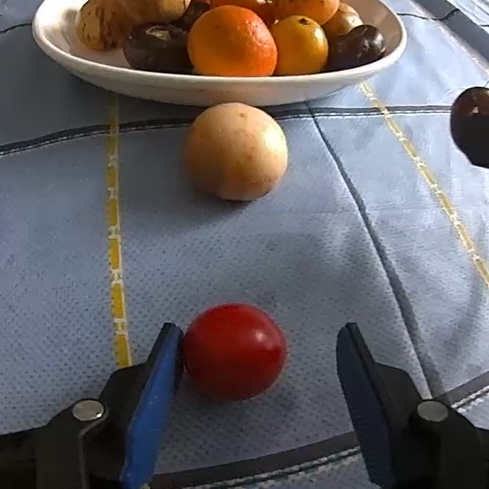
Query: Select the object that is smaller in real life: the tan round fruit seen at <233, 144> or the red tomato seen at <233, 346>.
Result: The red tomato.
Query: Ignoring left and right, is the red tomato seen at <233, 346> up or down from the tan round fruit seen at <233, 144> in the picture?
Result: Down.
